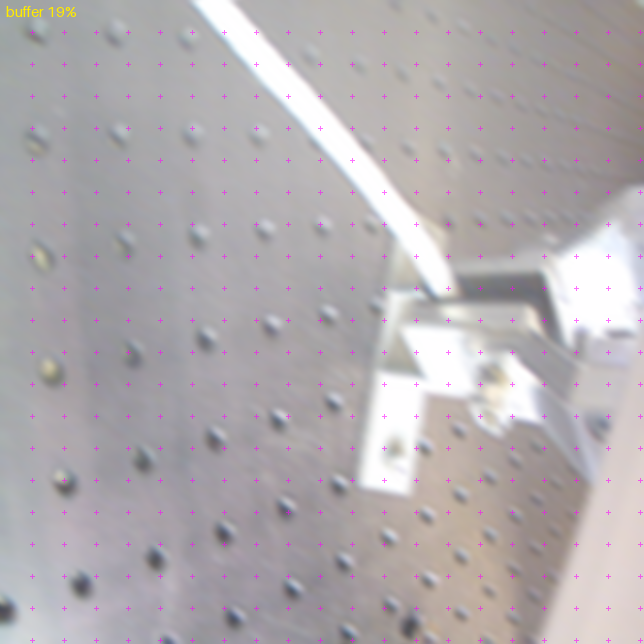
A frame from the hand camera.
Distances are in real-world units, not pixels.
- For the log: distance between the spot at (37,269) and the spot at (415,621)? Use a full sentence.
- The Euclidean distance from the spot at (37,269) to the spot at (415,621) measures 19.2cm.
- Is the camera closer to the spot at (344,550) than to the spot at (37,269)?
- No
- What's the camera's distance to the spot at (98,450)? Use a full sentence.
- The camera sees the spot at (98,450) at a depth of 14.3cm.
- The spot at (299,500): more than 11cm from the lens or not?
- Yes
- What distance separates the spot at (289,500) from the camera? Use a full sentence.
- The depth of the spot at (289,500) is 18.3cm.
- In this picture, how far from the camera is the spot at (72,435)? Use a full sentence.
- The spot at (72,435) appears at a camera distance of 13.8cm.
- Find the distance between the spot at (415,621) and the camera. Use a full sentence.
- The distance between the lens and the spot at (415,621) is 22.6cm.
